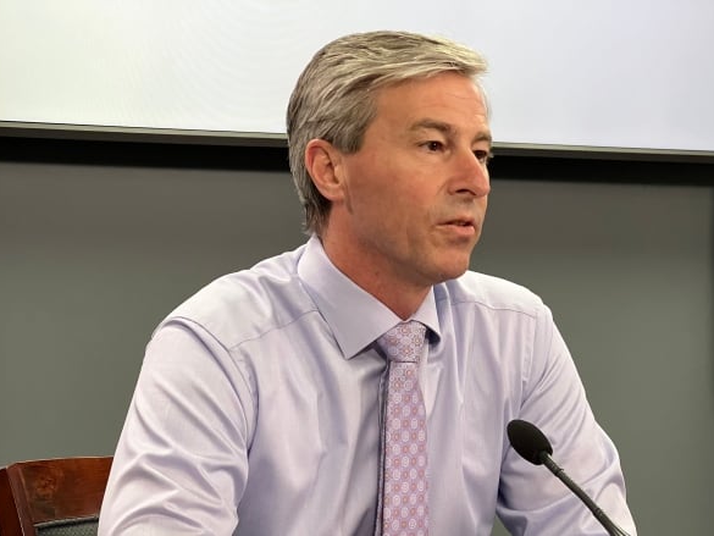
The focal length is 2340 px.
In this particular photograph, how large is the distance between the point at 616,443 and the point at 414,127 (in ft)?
9.13

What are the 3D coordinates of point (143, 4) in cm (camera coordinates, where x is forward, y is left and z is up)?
(493, 45, 55)

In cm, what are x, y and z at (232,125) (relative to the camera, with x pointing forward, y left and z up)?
(507, 27, 31)

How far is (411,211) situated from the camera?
3.26 meters

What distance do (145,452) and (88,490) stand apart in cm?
62

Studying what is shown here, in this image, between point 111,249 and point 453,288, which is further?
point 111,249

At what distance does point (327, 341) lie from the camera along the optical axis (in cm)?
324

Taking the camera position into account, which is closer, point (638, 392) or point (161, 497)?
point (161, 497)

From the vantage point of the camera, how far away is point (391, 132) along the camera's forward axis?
10.8ft

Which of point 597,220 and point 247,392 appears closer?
point 247,392

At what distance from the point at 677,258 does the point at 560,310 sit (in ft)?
1.23

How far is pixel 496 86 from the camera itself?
5.37 m

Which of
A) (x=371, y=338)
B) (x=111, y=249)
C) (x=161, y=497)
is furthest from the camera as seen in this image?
(x=111, y=249)

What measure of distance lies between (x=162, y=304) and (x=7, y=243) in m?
0.41

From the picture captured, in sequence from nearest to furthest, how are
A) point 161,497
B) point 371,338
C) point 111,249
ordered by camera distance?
point 161,497 → point 371,338 → point 111,249

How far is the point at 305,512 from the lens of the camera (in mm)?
3088

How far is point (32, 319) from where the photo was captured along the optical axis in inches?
201

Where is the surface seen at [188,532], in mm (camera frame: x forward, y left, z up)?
(2713, 195, -306)

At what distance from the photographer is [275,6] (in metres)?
5.07

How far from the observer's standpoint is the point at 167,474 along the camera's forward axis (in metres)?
2.80

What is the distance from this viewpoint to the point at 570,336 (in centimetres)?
582

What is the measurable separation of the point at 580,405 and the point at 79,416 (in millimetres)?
1927

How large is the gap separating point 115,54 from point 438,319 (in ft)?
5.51
